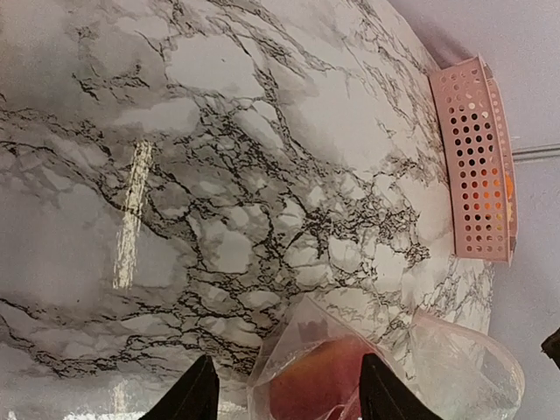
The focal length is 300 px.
**Question:** How far away does the spot at <100, 248> sit from the point where this was shot in inches? Round it. Digits only.
**Answer:** 4

**Question:** What depth does the camera see the spot at <154, 29> at in inches? Round it. Digits only.
**Answer:** 5

**Question:** For the log: distance between the spot at <154, 29> and the spot at <100, 248> in inches? Round it. Digits only.
**Answer:** 4

